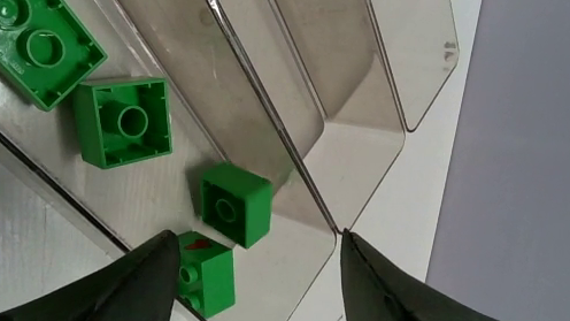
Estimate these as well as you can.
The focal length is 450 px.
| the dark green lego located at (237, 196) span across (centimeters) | 3.7 |
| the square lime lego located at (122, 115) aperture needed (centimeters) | 3.5 |
